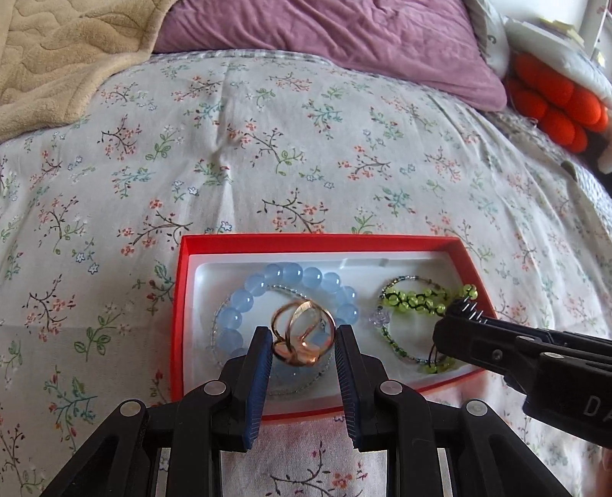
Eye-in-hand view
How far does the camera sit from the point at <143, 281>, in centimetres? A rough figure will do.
17 centimetres
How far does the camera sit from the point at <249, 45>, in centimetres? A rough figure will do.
40 centimetres
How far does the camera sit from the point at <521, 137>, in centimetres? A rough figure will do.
43 centimetres
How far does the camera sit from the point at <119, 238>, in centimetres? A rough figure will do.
18 centimetres
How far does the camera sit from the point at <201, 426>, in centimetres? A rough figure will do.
6 centimetres
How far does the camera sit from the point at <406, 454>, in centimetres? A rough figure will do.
5 centimetres
